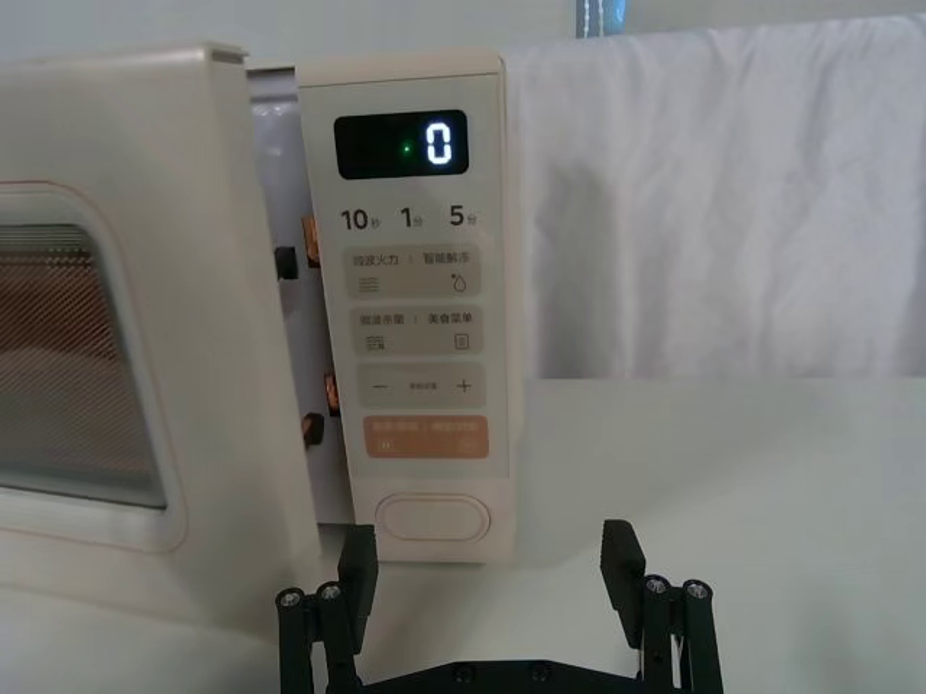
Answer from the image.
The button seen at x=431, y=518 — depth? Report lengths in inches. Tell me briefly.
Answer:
I'd say 11.3 inches.
